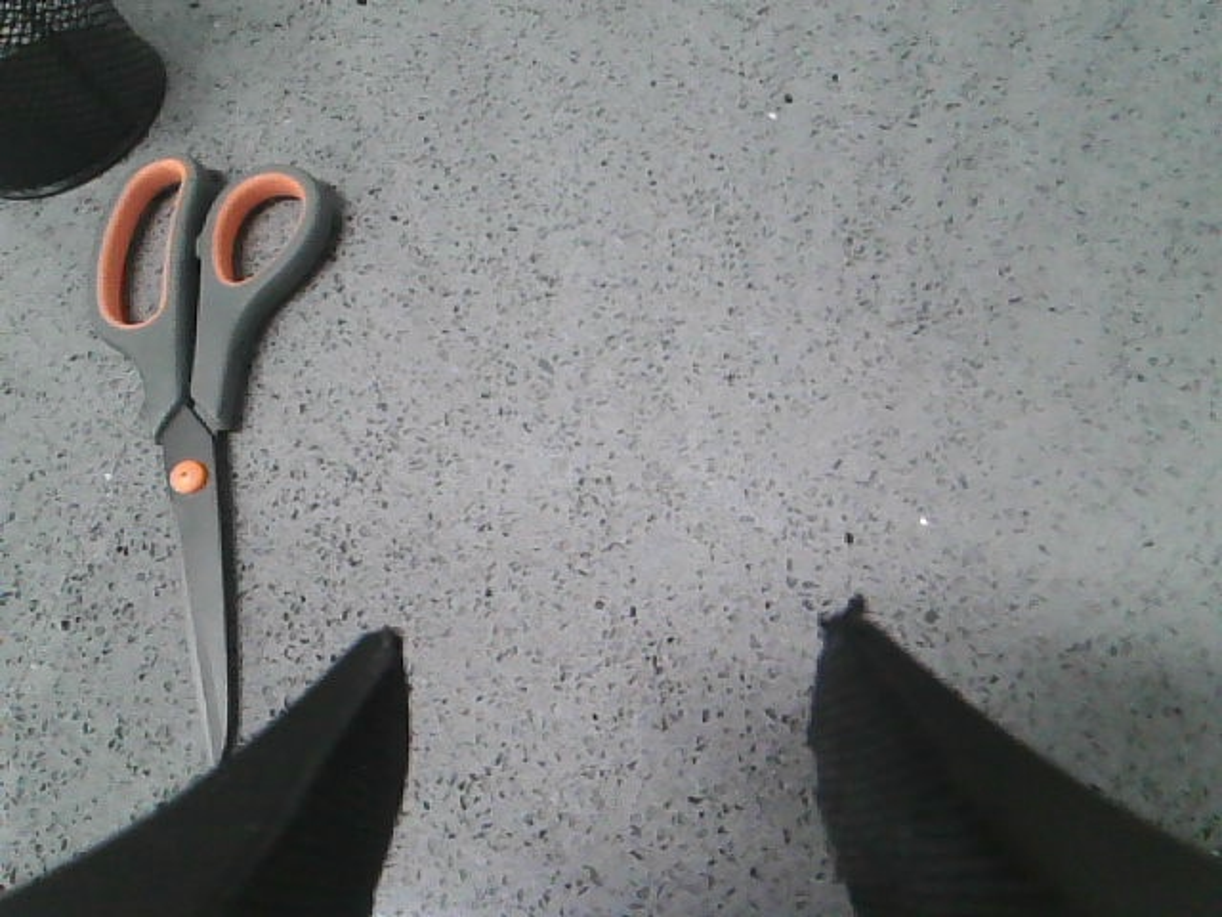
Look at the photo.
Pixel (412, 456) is zero centimetres above the counter.
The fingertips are twelve centimetres off the counter.
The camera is twenty-four centimetres above the counter.
